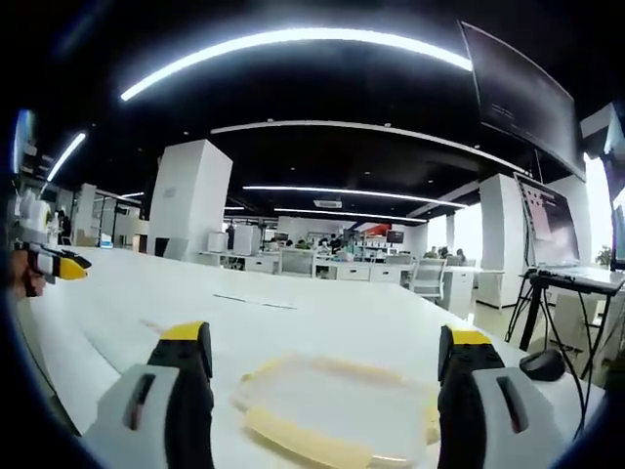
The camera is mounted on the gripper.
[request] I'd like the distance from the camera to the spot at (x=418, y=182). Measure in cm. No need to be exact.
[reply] around 441 cm
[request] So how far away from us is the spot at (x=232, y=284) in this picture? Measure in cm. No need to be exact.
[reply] around 77 cm
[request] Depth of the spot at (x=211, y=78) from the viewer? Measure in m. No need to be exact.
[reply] around 1.76 m
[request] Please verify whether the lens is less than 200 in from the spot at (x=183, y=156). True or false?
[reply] true
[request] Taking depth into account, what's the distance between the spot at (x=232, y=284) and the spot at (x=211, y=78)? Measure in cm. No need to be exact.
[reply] around 268 cm
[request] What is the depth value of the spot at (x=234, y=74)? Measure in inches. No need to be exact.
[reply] around 70 in
